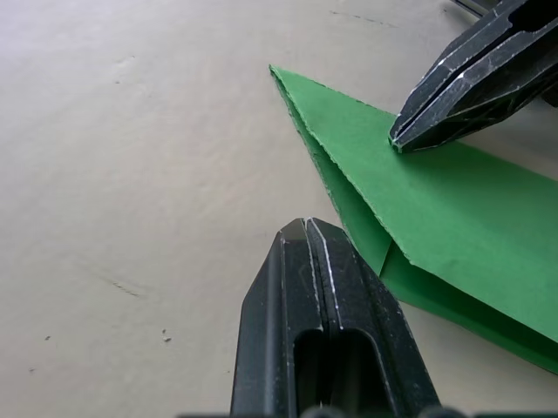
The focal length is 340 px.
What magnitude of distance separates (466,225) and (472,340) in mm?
35

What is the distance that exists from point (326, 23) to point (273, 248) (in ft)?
0.442

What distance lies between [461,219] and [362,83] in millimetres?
72

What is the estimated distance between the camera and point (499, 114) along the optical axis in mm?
117

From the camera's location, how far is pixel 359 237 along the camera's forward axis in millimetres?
113

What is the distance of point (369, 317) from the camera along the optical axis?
0.198 feet

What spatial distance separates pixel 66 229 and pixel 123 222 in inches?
0.64

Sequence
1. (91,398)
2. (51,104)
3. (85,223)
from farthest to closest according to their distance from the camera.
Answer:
(51,104) > (85,223) > (91,398)

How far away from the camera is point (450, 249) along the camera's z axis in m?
0.101

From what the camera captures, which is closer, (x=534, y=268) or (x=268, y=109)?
(x=534, y=268)

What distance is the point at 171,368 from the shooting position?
0.086 metres

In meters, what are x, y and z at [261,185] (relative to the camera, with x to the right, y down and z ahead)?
(-0.006, -0.007, 0.117)

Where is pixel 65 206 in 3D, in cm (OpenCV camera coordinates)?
(-6.6, 0.0, 10.6)

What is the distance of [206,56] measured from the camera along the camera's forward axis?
5.80 inches

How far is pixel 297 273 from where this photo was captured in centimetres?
6.6

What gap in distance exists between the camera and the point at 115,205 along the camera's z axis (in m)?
0.107

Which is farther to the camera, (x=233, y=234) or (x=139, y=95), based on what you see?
(x=139, y=95)

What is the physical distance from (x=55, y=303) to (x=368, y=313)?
0.082 m

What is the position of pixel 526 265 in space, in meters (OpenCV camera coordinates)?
(0.071, 0.016, 0.097)

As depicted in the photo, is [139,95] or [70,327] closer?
[70,327]

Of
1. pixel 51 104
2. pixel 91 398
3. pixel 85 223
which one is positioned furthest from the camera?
pixel 51 104

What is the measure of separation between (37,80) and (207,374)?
0.423 feet

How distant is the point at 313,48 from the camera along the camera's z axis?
15.6 centimetres
